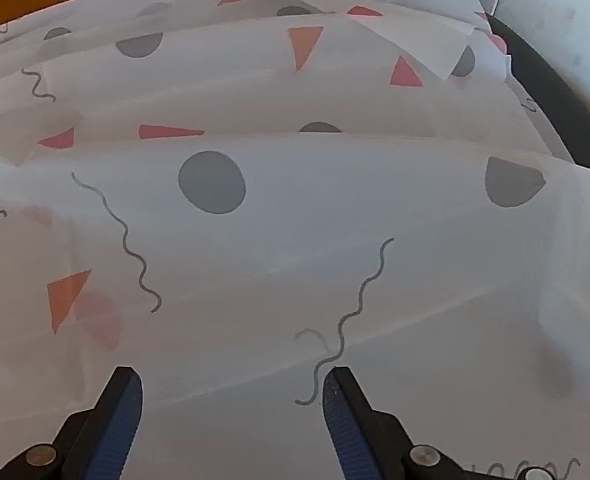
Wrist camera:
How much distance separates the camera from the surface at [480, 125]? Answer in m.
0.256 m.
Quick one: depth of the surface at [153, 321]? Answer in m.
0.174 m.
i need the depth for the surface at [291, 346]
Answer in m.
0.173 m.
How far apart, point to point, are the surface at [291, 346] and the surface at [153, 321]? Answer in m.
0.063 m.
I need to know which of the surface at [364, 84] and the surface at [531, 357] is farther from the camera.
The surface at [364, 84].
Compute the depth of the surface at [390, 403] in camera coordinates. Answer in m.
0.164 m.
